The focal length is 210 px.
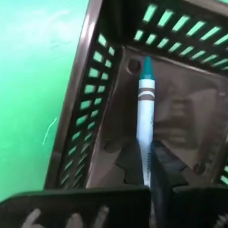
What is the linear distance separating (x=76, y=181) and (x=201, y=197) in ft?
0.29

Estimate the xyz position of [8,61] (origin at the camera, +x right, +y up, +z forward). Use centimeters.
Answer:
(-6.2, 3.1, 12.4)

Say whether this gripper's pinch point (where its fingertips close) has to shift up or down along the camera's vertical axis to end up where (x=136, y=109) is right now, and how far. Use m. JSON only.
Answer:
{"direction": "up", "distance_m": 0.021}

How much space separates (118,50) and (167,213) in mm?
88

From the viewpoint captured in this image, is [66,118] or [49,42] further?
[49,42]

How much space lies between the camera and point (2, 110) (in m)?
0.13

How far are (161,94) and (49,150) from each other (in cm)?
7.9

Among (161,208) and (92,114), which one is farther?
(92,114)

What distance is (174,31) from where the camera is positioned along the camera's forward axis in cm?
9.3

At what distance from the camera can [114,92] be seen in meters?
0.13

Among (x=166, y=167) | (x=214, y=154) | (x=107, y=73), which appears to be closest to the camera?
(x=166, y=167)

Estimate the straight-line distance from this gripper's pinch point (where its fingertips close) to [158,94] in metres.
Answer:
0.04

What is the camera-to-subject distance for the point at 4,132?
131 mm

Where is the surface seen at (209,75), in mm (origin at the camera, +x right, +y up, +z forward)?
(60, 24, 124)

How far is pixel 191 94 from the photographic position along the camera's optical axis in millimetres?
126

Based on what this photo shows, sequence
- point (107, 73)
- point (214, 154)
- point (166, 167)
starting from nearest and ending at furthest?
point (166, 167) → point (107, 73) → point (214, 154)

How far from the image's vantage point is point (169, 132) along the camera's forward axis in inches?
5.13

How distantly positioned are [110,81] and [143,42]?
0.094ft

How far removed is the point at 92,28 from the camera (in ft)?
0.23

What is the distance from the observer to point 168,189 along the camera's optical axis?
64mm

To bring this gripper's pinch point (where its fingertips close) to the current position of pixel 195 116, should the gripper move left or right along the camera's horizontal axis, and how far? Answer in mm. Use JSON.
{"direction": "right", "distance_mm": 35}

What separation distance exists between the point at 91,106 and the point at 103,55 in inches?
0.96

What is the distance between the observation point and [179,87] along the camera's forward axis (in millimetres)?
125

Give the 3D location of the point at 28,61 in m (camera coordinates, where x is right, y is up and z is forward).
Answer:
(-0.050, 0.031, 0.124)

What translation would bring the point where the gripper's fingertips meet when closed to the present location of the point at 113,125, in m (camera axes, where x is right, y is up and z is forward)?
(-0.017, 0.012, 0.021)

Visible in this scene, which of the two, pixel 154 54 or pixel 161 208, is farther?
pixel 154 54
